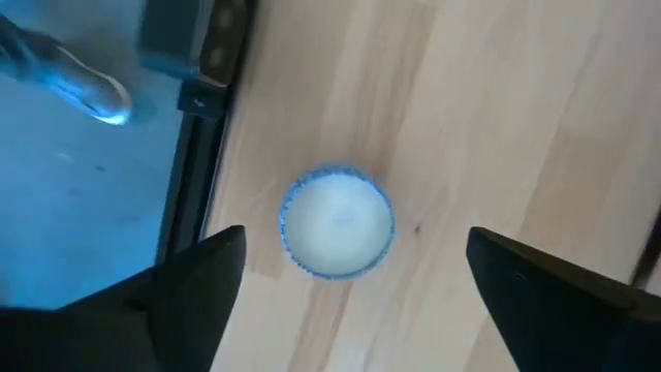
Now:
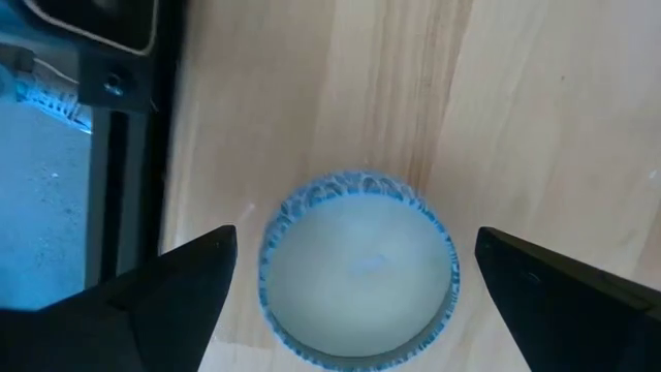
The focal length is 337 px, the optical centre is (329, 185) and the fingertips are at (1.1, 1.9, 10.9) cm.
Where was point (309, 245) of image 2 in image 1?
[311, 201]
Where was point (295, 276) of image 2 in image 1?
[301, 219]
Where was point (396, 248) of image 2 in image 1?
[359, 210]
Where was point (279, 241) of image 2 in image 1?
[295, 197]
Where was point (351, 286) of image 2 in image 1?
[333, 230]
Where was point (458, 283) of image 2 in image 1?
[392, 234]
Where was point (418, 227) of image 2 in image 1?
[373, 198]
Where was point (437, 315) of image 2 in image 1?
[381, 252]
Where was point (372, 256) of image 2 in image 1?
[345, 213]
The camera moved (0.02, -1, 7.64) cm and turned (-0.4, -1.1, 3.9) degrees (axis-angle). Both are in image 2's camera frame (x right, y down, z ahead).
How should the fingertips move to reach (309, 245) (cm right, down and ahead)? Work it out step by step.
Match in image 1: (311, 201)
Lens distortion: small
Corrected for the turn = (311, 201) rotated by (0.4, 1.1, -3.9) degrees = (319, 200)
Disparity in y = 200 − 245 = -45 px
Pixels from centre = 200 − 185 = 15 px
Depth = (focal length × move down − pixels from centre × move ahead) ÷ disparity = (337 × (-1) − 15 × 7.64) ÷ (-45) = (-337 − 114.6) ÷ (-45) = -451.6 ÷ (-45) = 10.0 cm
Right of the camera = (x − centre x) × depth ÷ focal length = (309 − 329) × 10.0 ÷ 337 = -0.6 cm
Down from the camera = (y − centre y) × depth ÷ focal length = (245 − 185) × 10.0 ÷ 337 = 1.8 cm
Offset = (right, down, depth) − fingertips = (-0.6, 1.8, 10.0) − (1.1, 1.9, 10.9) = (-1.7, -0.1, -0.9) cm
Between the fingers? yes
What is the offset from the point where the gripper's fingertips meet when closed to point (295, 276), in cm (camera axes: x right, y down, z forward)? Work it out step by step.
Match in image 1: (301, 219)
Lens distortion: small
Corrected for the turn = (301, 219) rotated by (0.4, 1.1, -3.9) degrees = (310, 218)
Disparity in y = 218 − 276 = -58 px
Pixels from centre = 218 − 185 = 33 px
Depth = (focal length × move down − pixels from centre × move ahead) ÷ disparity = (337 × (-1) − 33 × 7.64) ÷ (-58) = (-337 − 252.12) ÷ (-58) = -589.12 ÷ (-58) = 10.2 cm
Right of the camera = (x − centre x) × depth ÷ focal length = (295 − 329) × 10.2 ÷ 337 = -1.0 cm
Down from the camera = (y − centre y) × depth ÷ focal length = (276 − 185) × 10.2 ÷ 337 = 2.8 cm
Offset = (right, down, depth) − fingertips = (-1.0, 2.8, 10.2) − (1.1, 1.9, 10.9) = (-2.1, 0.9, -0.7) cm
Between the fingers? maybe
